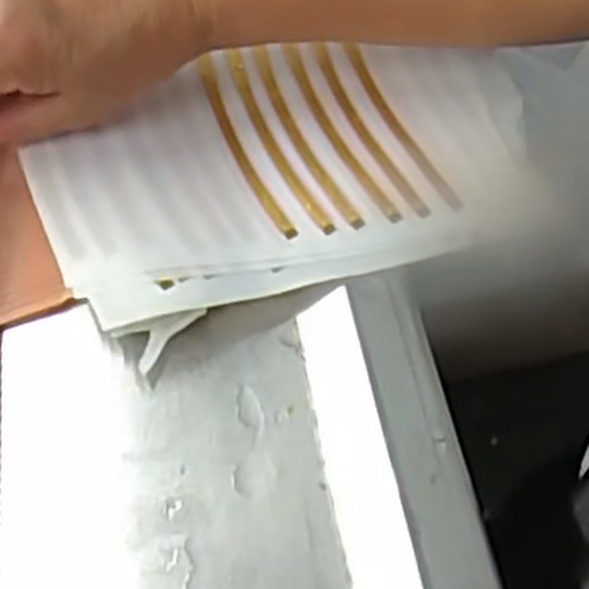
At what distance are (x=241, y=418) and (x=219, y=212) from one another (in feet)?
0.26

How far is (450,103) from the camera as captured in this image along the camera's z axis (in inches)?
15.15

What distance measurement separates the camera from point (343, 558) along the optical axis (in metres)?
0.32

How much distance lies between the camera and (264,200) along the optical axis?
373 millimetres

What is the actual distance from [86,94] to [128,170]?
0.124ft

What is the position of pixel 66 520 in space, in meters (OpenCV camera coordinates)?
(-0.077, 0.075, 0.329)

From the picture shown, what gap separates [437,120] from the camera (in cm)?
38.3

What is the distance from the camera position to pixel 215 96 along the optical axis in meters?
0.40

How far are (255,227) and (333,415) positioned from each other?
7.9 centimetres

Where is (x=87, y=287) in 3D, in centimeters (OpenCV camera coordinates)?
(-7.5, -0.3, 34.5)

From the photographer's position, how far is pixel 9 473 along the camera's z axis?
339mm

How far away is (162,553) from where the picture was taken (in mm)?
318

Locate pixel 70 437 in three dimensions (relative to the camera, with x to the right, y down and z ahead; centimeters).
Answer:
(-7.9, 5.0, 34.5)

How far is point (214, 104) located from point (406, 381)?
146 millimetres

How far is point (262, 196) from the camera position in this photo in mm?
374

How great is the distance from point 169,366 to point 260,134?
0.11 meters

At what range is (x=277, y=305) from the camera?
14.01 inches
